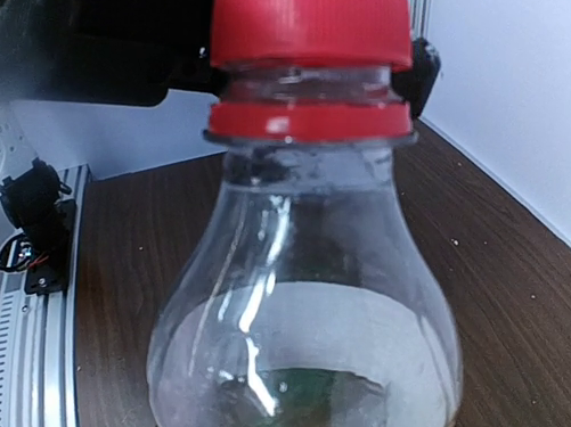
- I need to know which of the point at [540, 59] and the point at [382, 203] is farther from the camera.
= point at [540, 59]
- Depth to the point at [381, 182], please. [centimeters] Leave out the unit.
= 6.5
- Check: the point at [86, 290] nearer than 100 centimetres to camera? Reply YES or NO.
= YES
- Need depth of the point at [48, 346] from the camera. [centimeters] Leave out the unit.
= 39.9
